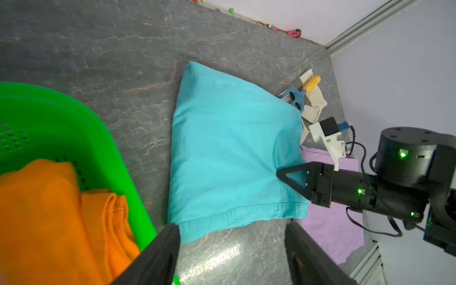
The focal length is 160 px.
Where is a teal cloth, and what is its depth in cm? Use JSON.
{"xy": [238, 129], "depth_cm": 30.5}
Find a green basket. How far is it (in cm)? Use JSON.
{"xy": [49, 128], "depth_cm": 15.8}
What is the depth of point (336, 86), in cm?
62.6
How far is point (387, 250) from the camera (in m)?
0.569
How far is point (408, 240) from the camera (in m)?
0.526
